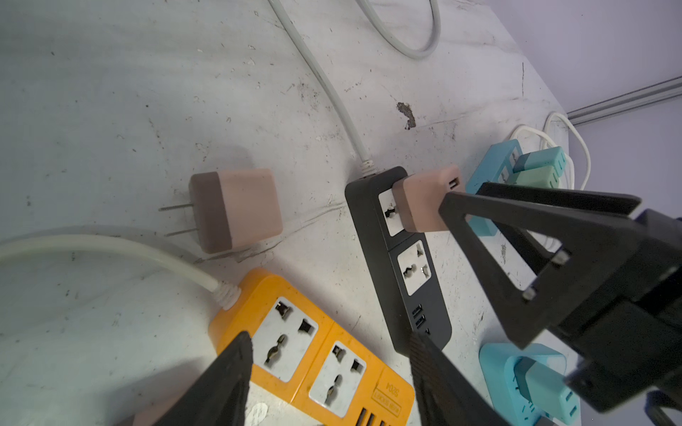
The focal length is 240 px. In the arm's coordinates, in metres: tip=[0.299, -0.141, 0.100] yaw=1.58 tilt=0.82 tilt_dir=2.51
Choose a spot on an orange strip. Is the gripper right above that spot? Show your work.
Orange strip: at (295, 350)
Going straight down, the gripper lands at: (282, 316)
Error right in the picture ≈ 0.009 m
Error up in the picture ≈ -0.019 m
Picture right, in the arm's axes = (cos(yaw), sin(yaw)) = (cos(1.58), sin(1.58)) = (-0.009, 1.000)
Picture up, in the arm's axes = (-sin(yaw), cos(yaw)) = (-1.000, -0.009)
Move = error right * picture right + error up * picture up = 0.009 * (-0.009, 1.000) + (-0.019) * (-1.000, -0.009) = (0.019, 0.009) m
New position = tip + move = (0.299, -0.141) + (0.019, 0.009) = (0.318, -0.132) m
Length of the move = sqrt(0.019^2 + 0.009^2) = 0.021 m
Lined up (within 0.02 m)? 0.021 >= 0.02, so no
